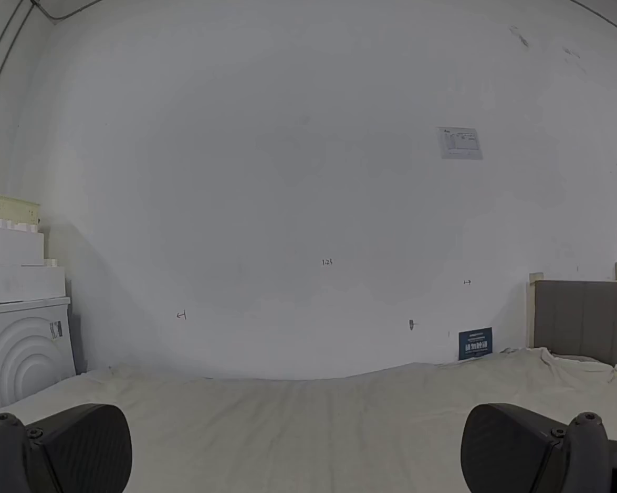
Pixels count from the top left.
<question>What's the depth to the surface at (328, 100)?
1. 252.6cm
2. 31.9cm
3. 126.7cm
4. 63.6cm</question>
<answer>3</answer>
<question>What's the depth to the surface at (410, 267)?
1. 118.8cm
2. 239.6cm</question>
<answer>1</answer>
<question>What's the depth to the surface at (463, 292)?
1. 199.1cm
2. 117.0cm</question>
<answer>2</answer>
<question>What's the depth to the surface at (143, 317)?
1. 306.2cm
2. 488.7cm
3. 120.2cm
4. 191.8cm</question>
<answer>3</answer>
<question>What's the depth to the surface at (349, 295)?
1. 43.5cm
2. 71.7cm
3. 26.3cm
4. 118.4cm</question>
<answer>4</answer>
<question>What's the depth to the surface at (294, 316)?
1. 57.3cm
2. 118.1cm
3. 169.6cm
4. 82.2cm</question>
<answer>2</answer>
